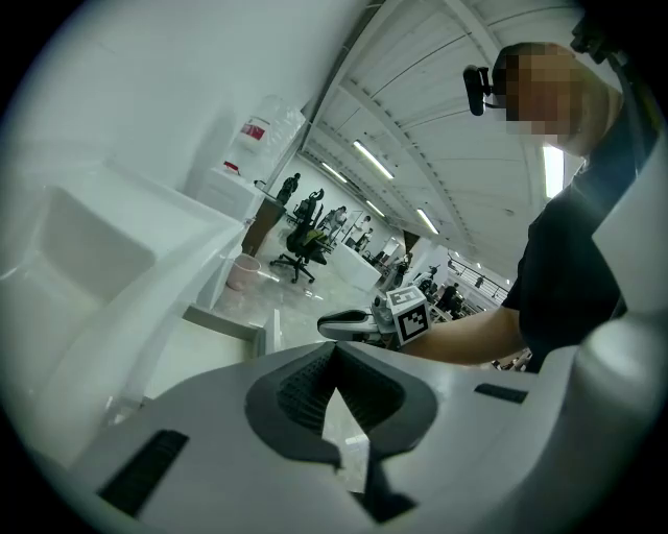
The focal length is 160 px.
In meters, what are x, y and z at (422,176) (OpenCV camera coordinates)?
(1.964, -2.005, 2.973)

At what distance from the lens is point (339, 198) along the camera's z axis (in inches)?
201.04

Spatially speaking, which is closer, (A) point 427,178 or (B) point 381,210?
(A) point 427,178

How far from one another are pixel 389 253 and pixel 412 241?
94.9 centimetres

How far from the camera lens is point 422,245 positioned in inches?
199.80

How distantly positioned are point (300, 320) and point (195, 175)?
4.747ft

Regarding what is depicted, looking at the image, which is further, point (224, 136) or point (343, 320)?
point (224, 136)

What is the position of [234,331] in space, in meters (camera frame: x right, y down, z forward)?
(-0.272, 0.177, 0.379)

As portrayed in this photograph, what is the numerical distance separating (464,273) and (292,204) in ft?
20.822

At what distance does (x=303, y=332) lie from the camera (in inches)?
55.05

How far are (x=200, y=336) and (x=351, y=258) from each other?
3.619 metres

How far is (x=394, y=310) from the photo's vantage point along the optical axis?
0.807 ft

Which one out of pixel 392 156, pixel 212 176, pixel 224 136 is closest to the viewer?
pixel 212 176

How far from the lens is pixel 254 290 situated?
1.427 meters

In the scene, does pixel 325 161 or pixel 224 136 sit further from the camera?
pixel 325 161

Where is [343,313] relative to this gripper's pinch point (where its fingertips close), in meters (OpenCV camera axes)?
(0.014, 0.043, 0.211)

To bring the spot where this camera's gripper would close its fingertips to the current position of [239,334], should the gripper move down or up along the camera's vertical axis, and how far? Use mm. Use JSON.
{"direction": "down", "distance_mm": 135}

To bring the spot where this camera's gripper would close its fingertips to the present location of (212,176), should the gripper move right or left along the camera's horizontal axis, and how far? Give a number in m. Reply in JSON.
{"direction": "left", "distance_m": 0.584}

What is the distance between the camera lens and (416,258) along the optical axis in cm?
504.8

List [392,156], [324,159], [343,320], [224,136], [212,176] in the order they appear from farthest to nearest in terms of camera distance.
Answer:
[324,159] > [392,156] > [224,136] > [212,176] > [343,320]

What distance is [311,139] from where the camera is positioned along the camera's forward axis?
166.30 inches

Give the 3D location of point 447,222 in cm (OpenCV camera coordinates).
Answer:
(337.9, -132.4, 404.2)

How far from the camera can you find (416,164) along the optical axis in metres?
2.443

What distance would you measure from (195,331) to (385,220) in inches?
219.57

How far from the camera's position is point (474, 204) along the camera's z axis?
2.463 m

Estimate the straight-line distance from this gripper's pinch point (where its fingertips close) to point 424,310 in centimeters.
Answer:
19.5

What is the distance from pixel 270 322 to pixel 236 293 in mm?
1065
